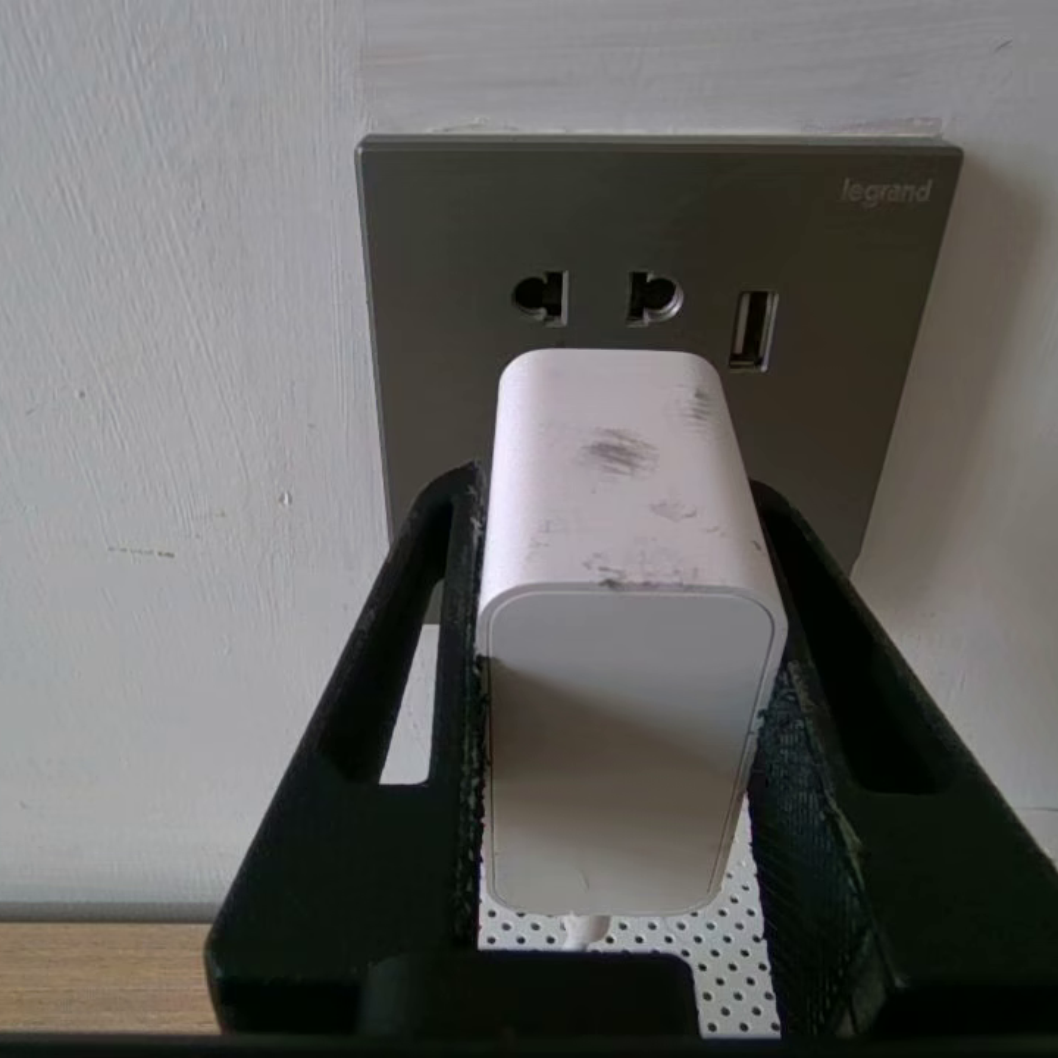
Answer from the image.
Output the position of the dark grey wall socket relative to the camera: x, y, z in metres, axes x right, y down, z forward.
Answer:
[0.048, -0.038, 0.145]
Determine the 3D coordinates of the white adapter in the camera frame, defined as x right, y down, z forward, and express them in metres.
Answer:
[0.010, 0.004, 0.088]
